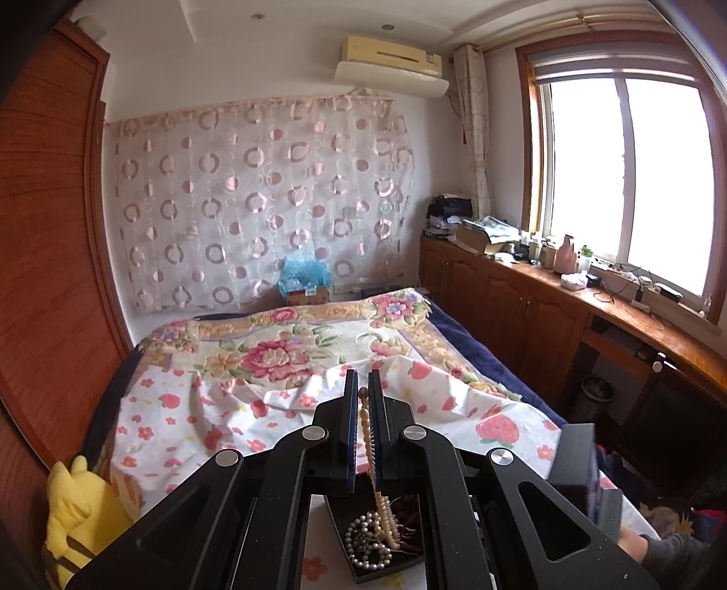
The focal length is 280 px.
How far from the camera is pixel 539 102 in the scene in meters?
1.29

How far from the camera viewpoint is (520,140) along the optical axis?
149.9 centimetres

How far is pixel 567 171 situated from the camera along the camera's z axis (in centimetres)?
136.5

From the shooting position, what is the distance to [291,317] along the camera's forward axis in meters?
1.34

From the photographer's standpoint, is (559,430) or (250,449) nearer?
(559,430)

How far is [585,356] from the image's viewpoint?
1134mm

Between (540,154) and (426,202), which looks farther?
(426,202)

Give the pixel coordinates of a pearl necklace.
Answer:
(365, 430)

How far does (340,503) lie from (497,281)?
1.58m

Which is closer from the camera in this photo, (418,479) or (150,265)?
(418,479)

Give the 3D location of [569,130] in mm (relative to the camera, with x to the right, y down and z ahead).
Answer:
(1411, -1223, 1220)

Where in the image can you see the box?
(345, 540)

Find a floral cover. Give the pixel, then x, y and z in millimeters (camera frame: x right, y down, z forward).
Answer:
(282, 344), at (-345, 154, 1154)

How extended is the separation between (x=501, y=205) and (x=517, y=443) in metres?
1.96

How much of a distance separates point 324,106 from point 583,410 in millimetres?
2557

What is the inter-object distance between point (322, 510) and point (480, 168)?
2220 millimetres

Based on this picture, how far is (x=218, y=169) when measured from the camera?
153.7 centimetres

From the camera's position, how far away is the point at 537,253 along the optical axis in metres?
1.56

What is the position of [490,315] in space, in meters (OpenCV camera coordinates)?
(0.809, 0.044, 1.657)

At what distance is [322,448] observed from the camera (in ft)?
0.25
